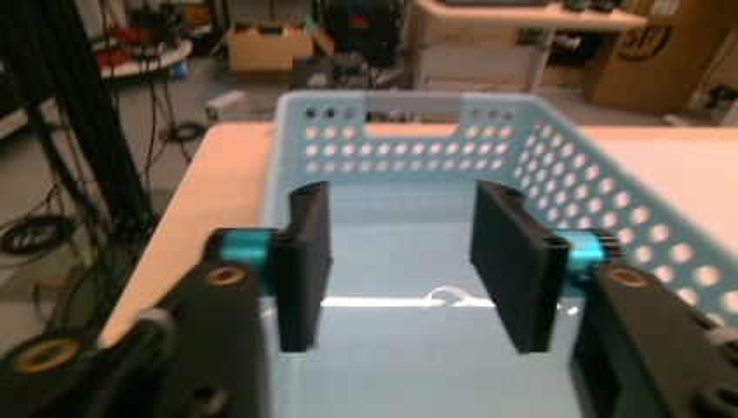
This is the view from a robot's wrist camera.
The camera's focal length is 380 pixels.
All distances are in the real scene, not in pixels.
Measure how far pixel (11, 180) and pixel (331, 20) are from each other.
About 191.1 cm.
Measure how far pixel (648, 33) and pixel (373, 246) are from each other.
About 256.4 cm.
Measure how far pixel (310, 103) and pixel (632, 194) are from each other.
About 22.1 cm.
